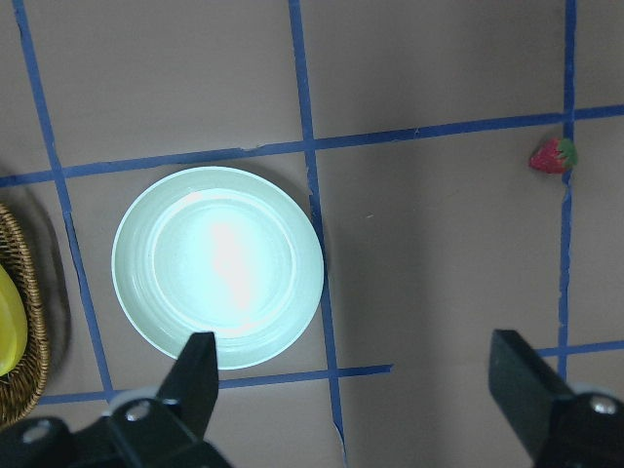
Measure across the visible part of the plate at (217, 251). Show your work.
True size ≈ 19.7 cm
Edges: (114, 241), (321, 291)
Size in the image = √((321 − 114)² + (291 − 241)²) = 213 px
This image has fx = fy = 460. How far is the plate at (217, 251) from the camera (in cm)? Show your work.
Depth = focal length × true size ÷ size in the image = 460 × 19.7 ÷ 213 = 42.5 cm
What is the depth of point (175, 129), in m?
0.419
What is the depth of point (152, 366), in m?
0.475
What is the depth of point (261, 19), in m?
0.397
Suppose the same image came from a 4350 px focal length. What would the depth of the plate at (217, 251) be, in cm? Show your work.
Depth = focal length × true size ÷ size in the image = 4350 × 19.7 ÷ 213 = 402.3 cm
